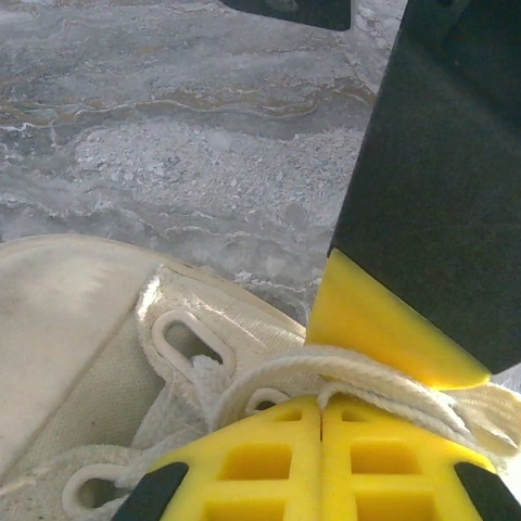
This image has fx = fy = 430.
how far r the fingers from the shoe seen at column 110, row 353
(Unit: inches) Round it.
2
